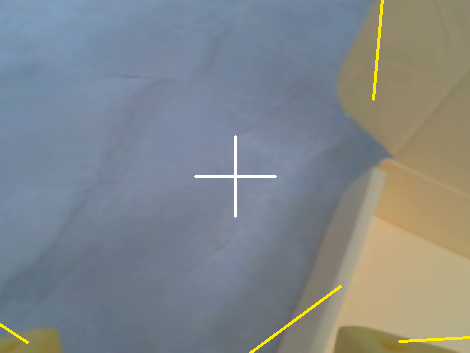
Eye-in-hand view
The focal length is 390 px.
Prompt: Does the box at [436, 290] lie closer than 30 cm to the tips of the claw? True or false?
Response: true

